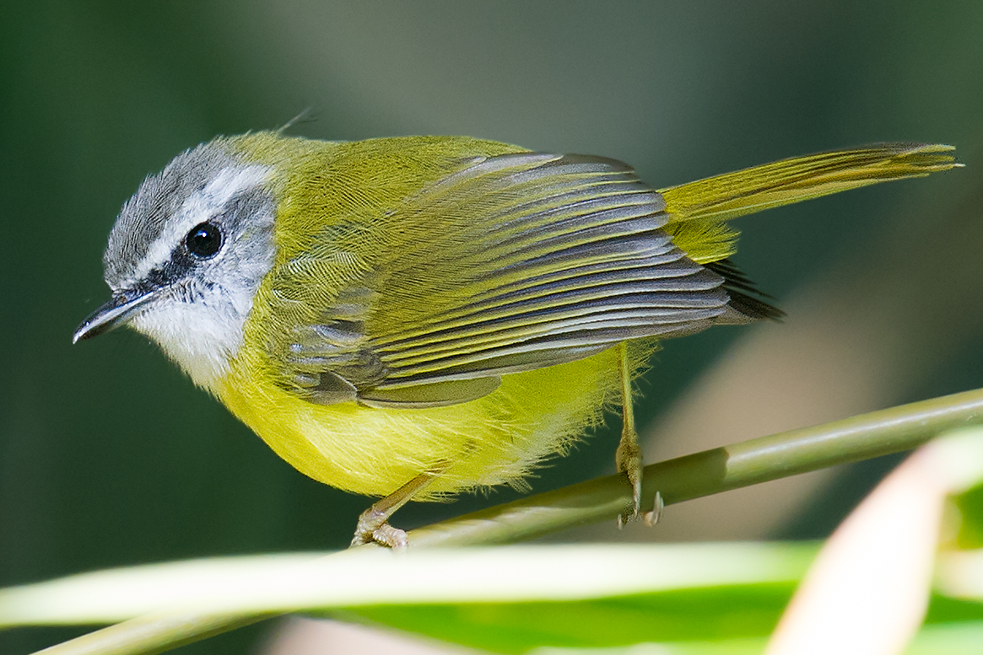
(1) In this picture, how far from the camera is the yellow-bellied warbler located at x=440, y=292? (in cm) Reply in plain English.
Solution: The camera is 15.1 cm from the yellow-bellied warbler located at x=440, y=292.
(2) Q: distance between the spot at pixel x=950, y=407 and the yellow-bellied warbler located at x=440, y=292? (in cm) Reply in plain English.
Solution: Around 5.4 cm, point to point.
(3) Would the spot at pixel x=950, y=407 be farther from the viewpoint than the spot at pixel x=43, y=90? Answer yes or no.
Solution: No.
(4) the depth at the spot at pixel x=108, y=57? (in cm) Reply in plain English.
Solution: Looks like 20.7 cm.
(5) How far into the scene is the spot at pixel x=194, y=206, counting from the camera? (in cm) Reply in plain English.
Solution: I'd say 16.0 cm.
